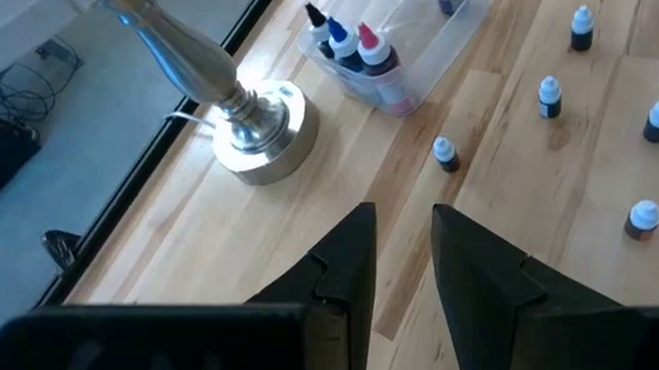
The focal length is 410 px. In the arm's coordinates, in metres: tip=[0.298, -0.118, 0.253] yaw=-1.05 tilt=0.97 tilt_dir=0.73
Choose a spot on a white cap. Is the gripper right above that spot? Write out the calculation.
White cap: pixel (647, 213)
Going straight down, the gripper lands at: (484, 355)
Error right in the image ≈ 0.128 m
Error up in the image ≈ 0.078 m
Image right, in the arm's axes = (cos(yaw), sin(yaw)) = (cos(-1.05), sin(-1.05)) = (0.498, -0.867)
Image up, in the arm's axes = (-sin(yaw), cos(yaw)) = (0.867, 0.498)
Move = error right × image right + error up × image up = 0.128 × (0.498, -0.867) + 0.078 × (0.867, 0.498) = (0.131, -0.072) m
Goal = tip + move = (0.298, -0.118) + (0.131, -0.072) = (0.429, -0.190) m
Distance to move = √(0.131² + (-0.072)²) = 0.149 m
Lined up (within 0.02 m)? 0.149 ≥ 0.02, so no
